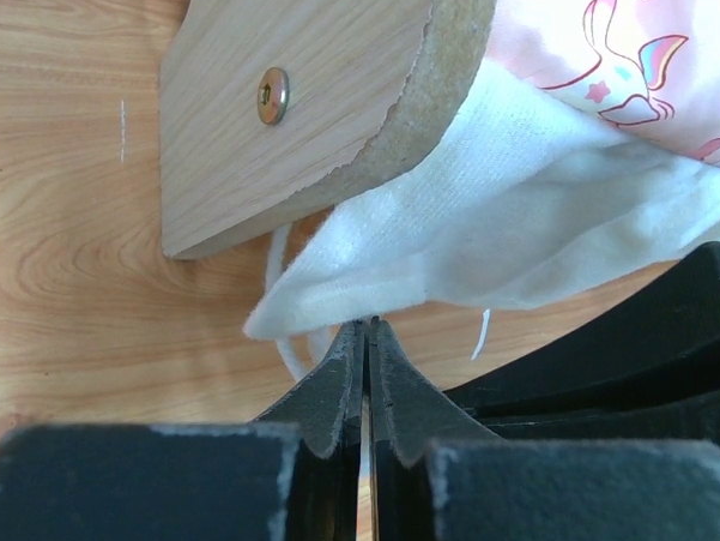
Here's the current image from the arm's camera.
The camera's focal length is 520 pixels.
Q1. For this image, determine the depth of the point at 546,139. Give it in centimetres. Digits only.
A1. 11.3

Q2. Tell me the distance from the camera to the point at 38,372. Give it in centimetres. Digits only.
A2. 16.4

Q3. Distance between the point at 38,372 and the point at 477,65 please
Give it in centimetres. Digits only.
A3. 15.9

Q4. How much distance lies between the point at 265,90 and the point at 427,116, point to point? Give it in centimetres. Digits only.
A4. 4.7

Q5. What's the length of the vector from the point at 700,148 to the point at 587,188? Give it in centimetres. Digits only.
A5. 3.1

Q6. Give me the depth of the point at 700,148. Give it in centimetres. Digits only.
A6. 14.2

